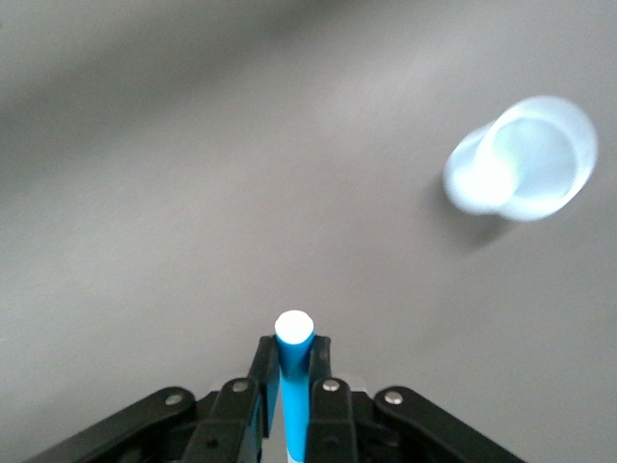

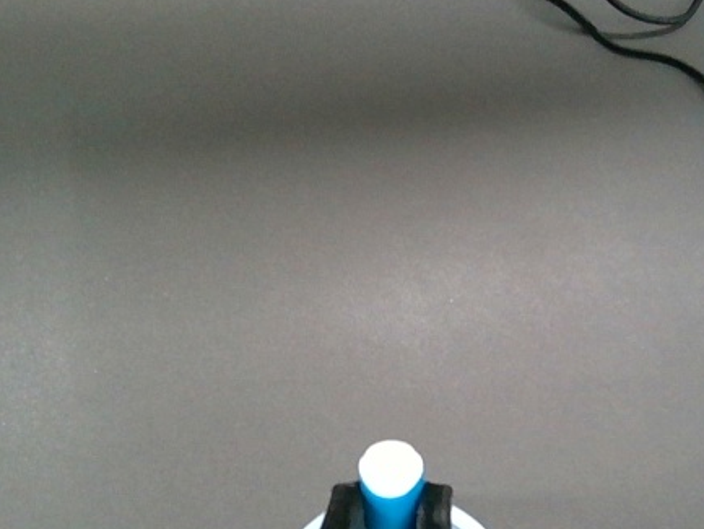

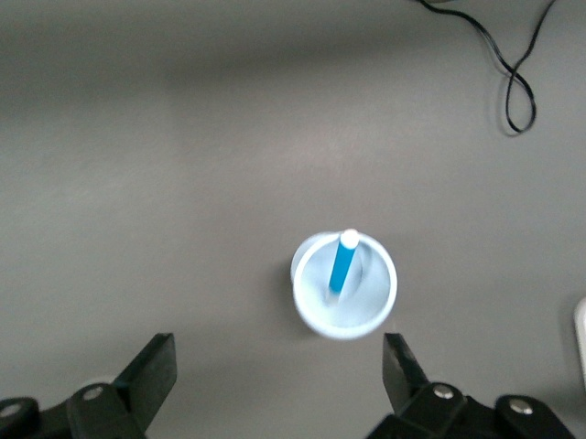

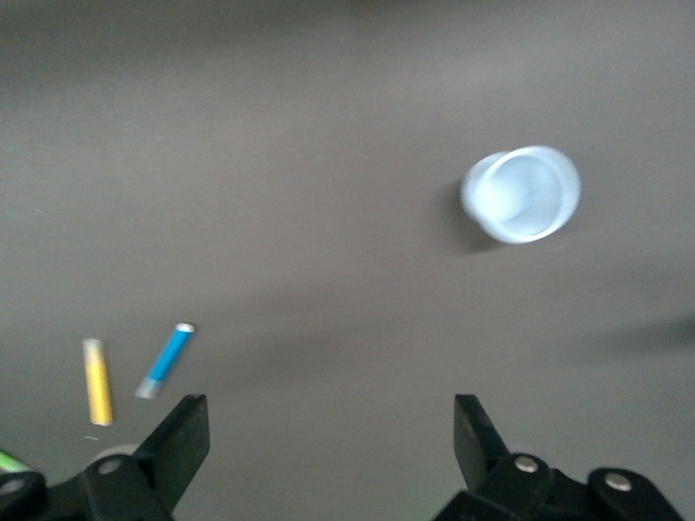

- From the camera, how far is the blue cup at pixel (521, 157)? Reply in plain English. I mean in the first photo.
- Estimated at 38 cm.
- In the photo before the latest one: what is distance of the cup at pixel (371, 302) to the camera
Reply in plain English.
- Looks like 34 cm.
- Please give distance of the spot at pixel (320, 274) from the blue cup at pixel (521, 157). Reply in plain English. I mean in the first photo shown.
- It's about 24 cm.
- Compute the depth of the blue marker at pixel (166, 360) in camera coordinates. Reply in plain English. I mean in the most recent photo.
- About 56 cm.
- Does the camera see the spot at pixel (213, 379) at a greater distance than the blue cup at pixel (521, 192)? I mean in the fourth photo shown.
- Yes
